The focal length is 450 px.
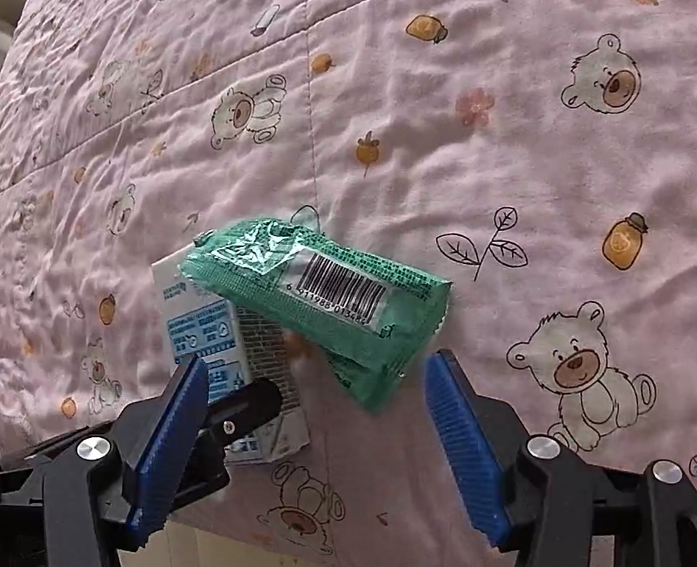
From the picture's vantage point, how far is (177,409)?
3.82 inches

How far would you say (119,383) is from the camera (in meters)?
0.288

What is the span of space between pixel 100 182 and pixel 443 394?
1.095 feet

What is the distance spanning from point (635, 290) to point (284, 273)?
0.140 metres

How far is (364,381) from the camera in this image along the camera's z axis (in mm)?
185

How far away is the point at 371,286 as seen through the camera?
179mm

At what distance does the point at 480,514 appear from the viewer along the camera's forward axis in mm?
80

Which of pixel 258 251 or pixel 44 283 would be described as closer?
pixel 258 251

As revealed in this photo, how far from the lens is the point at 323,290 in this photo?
0.176 meters

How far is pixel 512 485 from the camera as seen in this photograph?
0.252ft

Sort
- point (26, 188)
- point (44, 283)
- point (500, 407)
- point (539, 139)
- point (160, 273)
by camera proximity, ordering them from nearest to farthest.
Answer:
point (500, 407), point (539, 139), point (160, 273), point (44, 283), point (26, 188)

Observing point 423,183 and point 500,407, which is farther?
point 423,183

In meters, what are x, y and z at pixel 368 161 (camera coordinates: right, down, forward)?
(0.010, -0.059, 0.215)

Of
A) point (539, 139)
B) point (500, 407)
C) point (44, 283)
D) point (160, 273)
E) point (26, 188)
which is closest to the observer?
point (500, 407)

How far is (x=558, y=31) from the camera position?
0.172 m

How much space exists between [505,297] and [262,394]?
0.357 ft

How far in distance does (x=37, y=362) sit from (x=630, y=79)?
48.9 centimetres

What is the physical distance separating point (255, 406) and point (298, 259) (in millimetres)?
64

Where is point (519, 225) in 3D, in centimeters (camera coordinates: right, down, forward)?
(7.2, -2.3, 17.8)

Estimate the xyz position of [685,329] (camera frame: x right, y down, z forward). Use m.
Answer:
(0.132, 0.021, 0.140)

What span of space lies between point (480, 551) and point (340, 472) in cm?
8.0

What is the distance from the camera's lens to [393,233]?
204mm

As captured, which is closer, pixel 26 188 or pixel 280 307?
pixel 280 307
